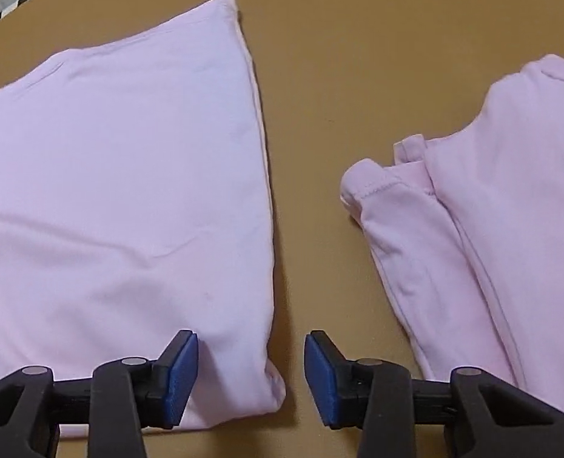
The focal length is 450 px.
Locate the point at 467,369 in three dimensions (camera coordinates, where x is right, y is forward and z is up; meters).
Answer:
(0.043, 0.093, -0.031)

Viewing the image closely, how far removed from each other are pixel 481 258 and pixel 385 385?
8.1 cm

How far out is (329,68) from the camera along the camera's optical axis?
0.788 ft

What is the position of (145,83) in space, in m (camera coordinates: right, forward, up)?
(-0.083, 0.256, 0.090)

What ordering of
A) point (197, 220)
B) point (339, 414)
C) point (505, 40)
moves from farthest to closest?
point (505, 40) > point (197, 220) > point (339, 414)

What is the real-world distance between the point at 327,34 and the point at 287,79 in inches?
1.84

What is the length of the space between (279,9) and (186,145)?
0.13 meters

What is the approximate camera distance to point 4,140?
0.888 ft

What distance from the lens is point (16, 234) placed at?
0.22 metres

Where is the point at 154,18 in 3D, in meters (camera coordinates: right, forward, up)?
(-0.098, 0.316, 0.166)

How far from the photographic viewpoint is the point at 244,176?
0.672 ft

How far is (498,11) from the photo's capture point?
246 millimetres

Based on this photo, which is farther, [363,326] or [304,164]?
[304,164]

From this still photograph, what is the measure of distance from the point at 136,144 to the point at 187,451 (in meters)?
0.16

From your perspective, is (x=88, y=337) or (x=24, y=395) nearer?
(x=24, y=395)

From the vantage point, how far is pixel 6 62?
35.8cm

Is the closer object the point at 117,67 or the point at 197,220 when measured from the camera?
the point at 197,220

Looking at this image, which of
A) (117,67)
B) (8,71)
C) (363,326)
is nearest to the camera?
(363,326)

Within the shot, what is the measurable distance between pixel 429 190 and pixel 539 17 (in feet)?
0.61

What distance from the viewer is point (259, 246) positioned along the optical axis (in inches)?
7.17

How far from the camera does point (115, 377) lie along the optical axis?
3.36 inches

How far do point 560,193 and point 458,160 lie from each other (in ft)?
0.14

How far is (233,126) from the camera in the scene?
0.731 ft
